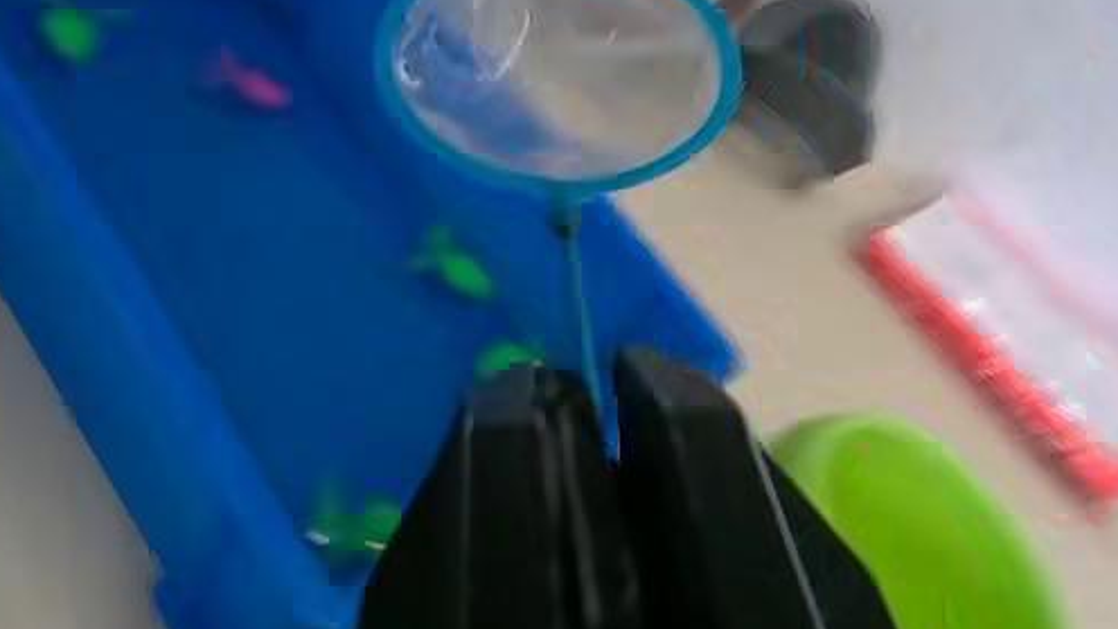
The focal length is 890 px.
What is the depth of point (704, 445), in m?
0.069
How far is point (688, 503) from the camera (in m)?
0.064
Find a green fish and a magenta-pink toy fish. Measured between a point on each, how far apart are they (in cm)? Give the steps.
Green fish: at (456, 267), depth ≈ 35.6 cm
Magenta-pink toy fish: at (251, 84), depth ≈ 35.6 cm
Difference in the image plane ≈ 11.1 cm
Depth difference = 35.6 - 35.6 = 0.0 cm
Straight-line distance = √(difference in the image plane² + depth difference²) = √(11.1² + 0.0²) = 11.1 cm
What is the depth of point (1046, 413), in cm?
54.8
